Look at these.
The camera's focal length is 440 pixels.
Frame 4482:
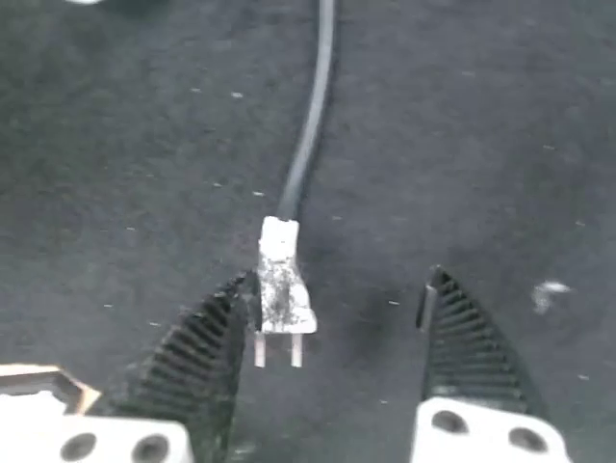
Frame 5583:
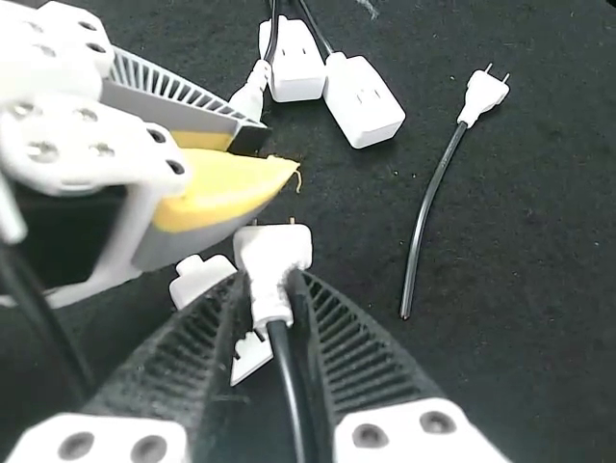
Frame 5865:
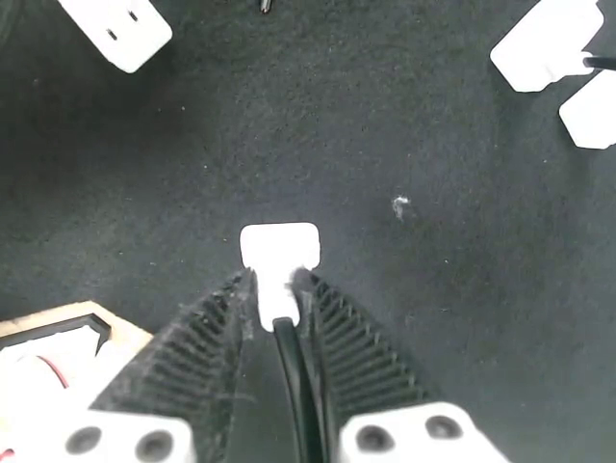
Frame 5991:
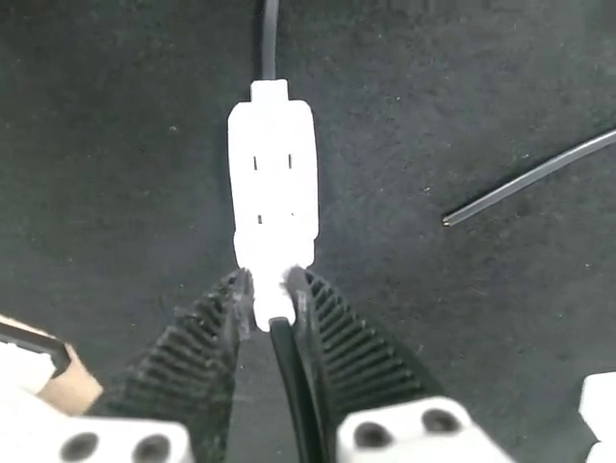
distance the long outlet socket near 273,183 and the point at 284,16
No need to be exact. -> 2 inches.
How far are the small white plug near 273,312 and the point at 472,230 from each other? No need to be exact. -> 4 inches.
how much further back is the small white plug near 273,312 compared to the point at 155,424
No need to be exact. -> 2 inches.
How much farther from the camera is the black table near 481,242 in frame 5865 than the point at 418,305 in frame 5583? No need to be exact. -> 2 inches.
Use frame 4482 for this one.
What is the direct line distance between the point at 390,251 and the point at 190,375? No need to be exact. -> 3 inches.
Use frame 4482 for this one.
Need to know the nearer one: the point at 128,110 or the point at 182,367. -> The point at 182,367.
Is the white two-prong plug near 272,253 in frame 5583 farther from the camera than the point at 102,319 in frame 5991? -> Nope.
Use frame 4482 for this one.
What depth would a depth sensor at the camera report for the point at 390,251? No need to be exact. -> 6 inches.
